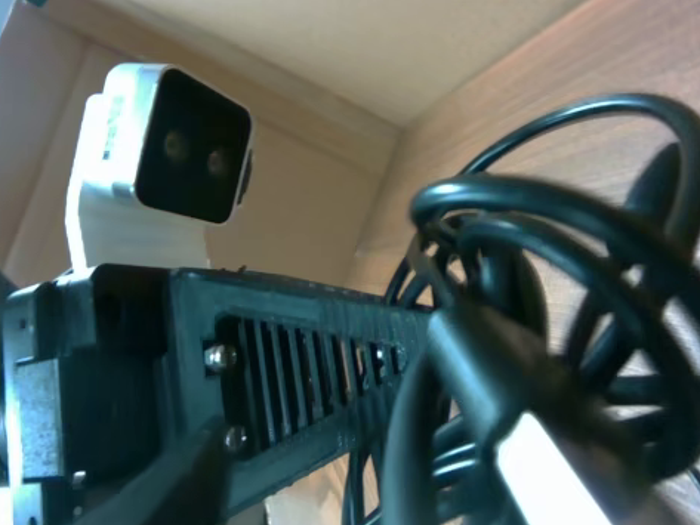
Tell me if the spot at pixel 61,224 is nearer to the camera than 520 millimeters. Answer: no
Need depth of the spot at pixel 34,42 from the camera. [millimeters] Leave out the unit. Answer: 870
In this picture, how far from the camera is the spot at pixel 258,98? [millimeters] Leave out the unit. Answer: 926
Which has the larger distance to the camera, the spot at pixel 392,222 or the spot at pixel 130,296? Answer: spot at pixel 392,222
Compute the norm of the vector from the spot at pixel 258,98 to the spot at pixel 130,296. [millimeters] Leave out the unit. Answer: 877
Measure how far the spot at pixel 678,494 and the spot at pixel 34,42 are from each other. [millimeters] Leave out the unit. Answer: 1102
